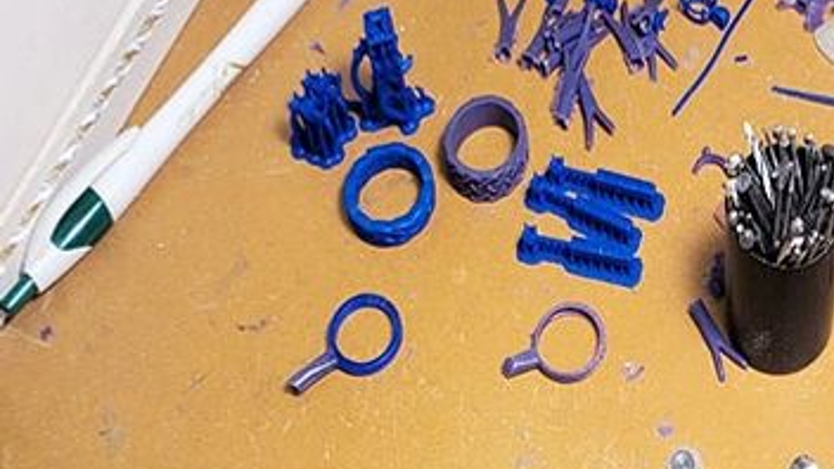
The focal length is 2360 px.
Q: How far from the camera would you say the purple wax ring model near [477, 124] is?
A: 26.1 inches.
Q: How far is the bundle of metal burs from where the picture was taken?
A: 23.3 inches.
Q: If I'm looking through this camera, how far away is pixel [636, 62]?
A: 26.4 inches.
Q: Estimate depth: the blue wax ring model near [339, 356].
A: 24.8 inches.
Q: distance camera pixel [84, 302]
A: 25.3 inches.
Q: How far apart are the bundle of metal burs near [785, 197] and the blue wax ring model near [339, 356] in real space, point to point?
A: 5.1 inches.
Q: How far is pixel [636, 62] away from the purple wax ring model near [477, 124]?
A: 1.9 inches.
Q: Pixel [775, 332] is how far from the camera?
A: 23.9 inches.
